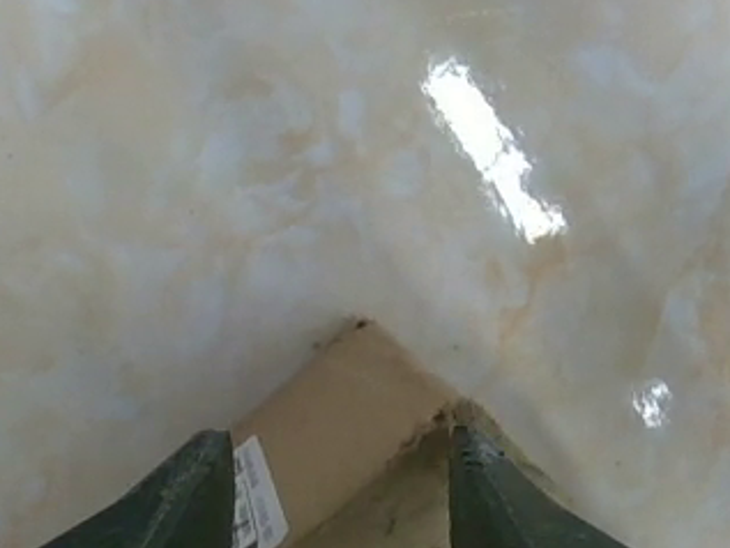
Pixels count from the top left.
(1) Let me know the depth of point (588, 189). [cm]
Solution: 26.3 cm.
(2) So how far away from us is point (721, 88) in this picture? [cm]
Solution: 26.8 cm.
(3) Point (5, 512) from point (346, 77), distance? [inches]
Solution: 6.0 in.
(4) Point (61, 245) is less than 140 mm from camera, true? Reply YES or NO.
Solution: NO.
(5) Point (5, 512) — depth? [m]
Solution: 0.240 m.
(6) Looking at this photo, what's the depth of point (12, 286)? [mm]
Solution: 236 mm.
